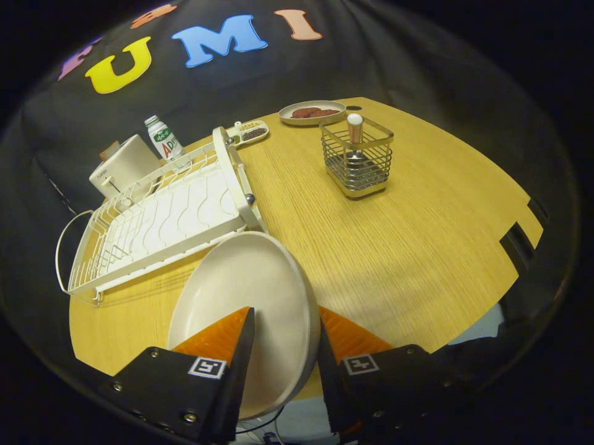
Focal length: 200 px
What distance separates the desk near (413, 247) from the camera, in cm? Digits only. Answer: 19.9
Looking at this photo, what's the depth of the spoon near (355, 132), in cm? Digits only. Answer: 16.8
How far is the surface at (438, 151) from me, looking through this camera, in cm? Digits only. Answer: 31.7
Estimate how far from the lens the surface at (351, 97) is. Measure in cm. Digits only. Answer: 80.2
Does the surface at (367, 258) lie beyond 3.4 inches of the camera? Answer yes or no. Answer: yes
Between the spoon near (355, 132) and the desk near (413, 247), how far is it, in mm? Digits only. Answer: 151
